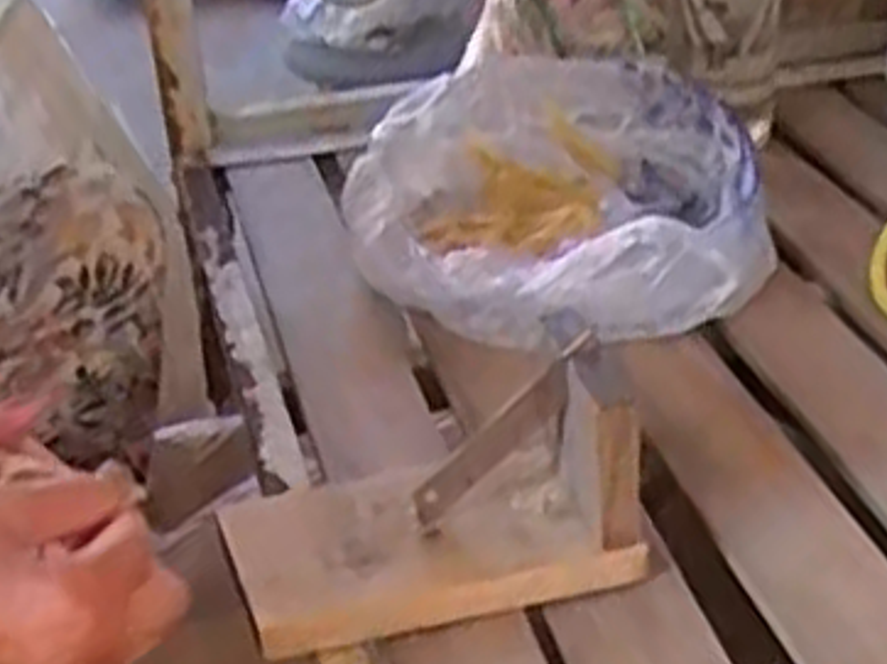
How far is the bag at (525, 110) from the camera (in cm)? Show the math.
Opposite edges: (342, 203), (766, 203)
Real span ≈ 24.4 cm
Span in pixels = 766 - 342 = 424 px
Focal length ≈ 1470 px
Depth = focal length · real span / span in pixels = 1470 · 24.4 / 424 = 84.6 cm
